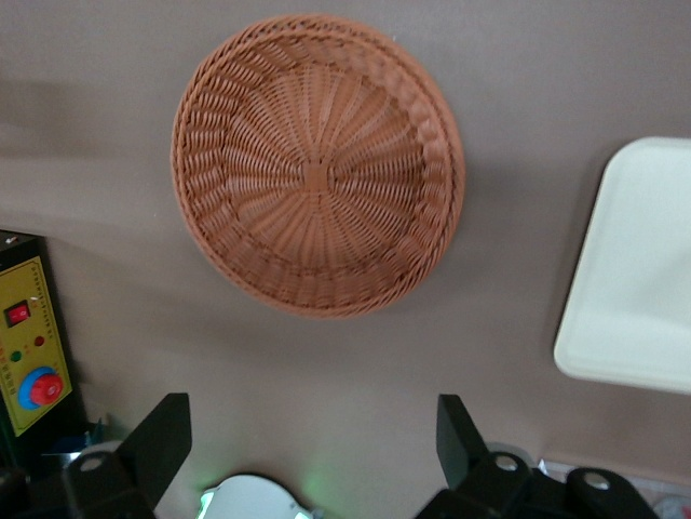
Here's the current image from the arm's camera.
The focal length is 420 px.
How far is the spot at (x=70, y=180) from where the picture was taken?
around 522 mm
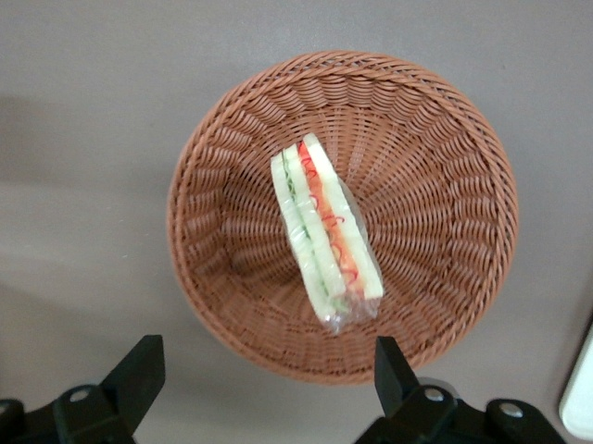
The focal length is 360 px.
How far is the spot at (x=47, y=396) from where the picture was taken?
around 431 mm
